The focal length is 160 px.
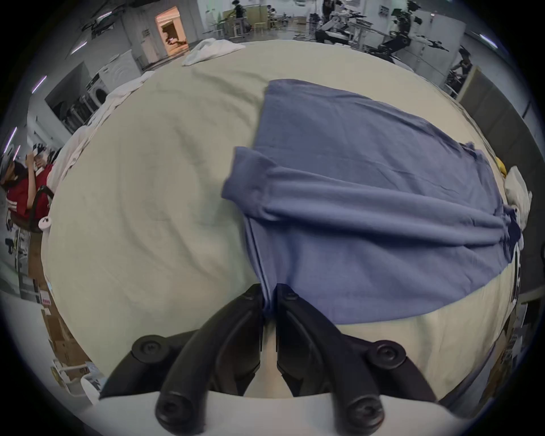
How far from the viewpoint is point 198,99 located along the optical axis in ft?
0.66

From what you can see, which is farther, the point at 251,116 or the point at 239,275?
the point at 251,116

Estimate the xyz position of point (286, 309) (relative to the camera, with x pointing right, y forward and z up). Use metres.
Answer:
(0.007, 0.076, -0.048)

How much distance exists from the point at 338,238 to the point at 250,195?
0.241 feet

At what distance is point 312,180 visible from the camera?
0.416 ft

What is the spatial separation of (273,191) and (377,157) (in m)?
0.12

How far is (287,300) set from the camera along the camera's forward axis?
8.3cm

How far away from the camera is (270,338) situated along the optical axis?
0.09 m

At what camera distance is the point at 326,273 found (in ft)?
0.36

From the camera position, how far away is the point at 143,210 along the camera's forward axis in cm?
13.3

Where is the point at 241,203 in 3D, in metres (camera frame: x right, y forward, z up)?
(-0.022, 0.111, 0.011)

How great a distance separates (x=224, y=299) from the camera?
0.338ft

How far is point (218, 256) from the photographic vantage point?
0.11 metres

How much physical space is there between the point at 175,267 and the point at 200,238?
33 millimetres

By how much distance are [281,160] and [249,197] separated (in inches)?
2.04

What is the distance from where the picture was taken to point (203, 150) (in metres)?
0.15

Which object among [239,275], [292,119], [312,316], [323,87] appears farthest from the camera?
[323,87]

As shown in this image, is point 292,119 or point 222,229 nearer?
point 222,229

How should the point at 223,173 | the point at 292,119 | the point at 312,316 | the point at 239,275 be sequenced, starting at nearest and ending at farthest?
the point at 312,316, the point at 239,275, the point at 223,173, the point at 292,119

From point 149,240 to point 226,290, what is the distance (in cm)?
8.9

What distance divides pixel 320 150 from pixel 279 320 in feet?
0.48

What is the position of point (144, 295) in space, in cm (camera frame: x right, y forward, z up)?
(-11.5, 10.2, -6.9)

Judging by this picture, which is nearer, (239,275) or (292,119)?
(239,275)
